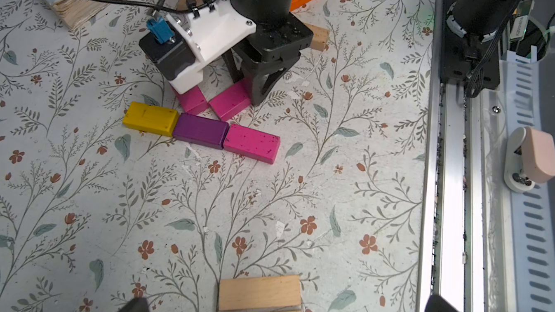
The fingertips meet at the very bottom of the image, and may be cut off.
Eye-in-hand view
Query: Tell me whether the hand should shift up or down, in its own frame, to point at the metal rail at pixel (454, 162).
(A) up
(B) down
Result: (B)
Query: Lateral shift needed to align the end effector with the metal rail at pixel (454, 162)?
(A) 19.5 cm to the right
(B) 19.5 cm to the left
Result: (A)
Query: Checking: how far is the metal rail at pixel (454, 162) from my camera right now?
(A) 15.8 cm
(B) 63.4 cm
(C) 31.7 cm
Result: (C)
